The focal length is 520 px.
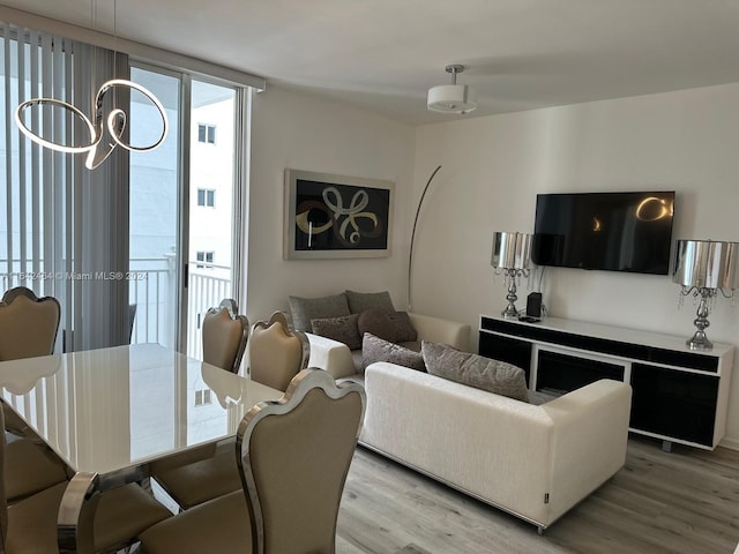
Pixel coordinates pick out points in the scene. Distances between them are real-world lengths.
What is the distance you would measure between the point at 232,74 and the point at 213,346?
7.21 feet

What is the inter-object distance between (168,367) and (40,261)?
4.57 feet

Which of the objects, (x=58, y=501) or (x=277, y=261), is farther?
(x=277, y=261)

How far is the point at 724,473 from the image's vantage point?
3.37 meters

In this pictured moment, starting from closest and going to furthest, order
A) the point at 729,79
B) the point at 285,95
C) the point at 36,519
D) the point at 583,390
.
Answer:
1. the point at 36,519
2. the point at 583,390
3. the point at 729,79
4. the point at 285,95

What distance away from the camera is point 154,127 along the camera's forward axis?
12.1 feet

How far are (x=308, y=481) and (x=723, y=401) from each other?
3372mm

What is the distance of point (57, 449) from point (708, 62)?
157 inches

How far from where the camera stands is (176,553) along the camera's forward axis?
1.57m

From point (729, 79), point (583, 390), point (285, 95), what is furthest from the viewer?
point (285, 95)

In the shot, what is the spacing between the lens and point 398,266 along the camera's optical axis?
5.73m

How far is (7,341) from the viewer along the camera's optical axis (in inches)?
107

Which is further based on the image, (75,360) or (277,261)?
(277,261)

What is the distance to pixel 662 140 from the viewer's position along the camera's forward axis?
4.03 m

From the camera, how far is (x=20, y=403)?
191 centimetres

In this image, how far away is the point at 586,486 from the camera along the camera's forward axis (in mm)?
2789

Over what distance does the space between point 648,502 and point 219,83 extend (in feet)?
13.3

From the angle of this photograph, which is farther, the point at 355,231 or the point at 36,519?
the point at 355,231

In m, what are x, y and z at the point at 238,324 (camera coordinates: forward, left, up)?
(2.72, 0.68, -0.25)

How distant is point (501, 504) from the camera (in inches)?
104

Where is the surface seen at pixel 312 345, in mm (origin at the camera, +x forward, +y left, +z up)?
(3859, 420, -505)

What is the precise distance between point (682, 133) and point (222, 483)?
13.0 feet

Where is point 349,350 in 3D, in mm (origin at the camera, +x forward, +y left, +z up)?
(3885, 150, -543)
